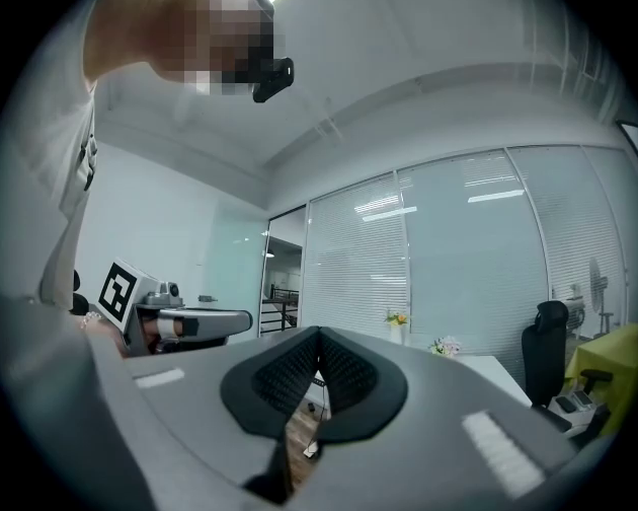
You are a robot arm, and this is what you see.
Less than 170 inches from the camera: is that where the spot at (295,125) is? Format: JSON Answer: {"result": true}
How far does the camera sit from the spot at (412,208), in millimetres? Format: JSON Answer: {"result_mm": 1154}
